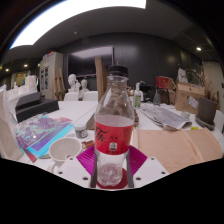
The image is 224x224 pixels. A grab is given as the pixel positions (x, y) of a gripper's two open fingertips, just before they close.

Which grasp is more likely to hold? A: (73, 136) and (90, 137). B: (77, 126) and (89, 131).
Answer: B

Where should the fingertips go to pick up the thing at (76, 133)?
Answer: [[73, 130], [88, 130]]

